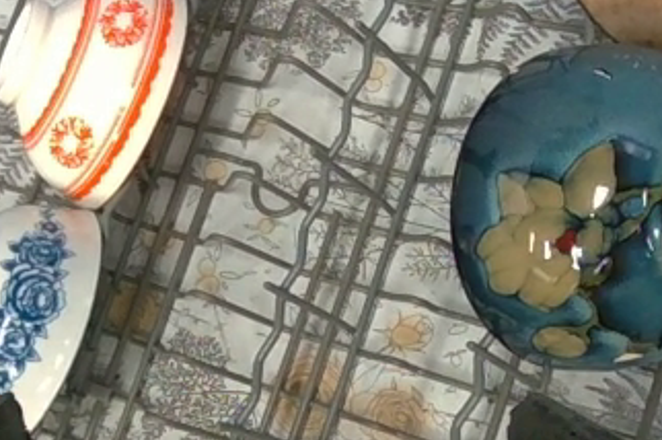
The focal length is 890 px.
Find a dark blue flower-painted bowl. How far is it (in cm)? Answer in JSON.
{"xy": [621, 173], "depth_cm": 27.6}
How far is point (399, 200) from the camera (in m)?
0.417
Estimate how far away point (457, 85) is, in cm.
42.5
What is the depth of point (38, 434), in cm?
45.1
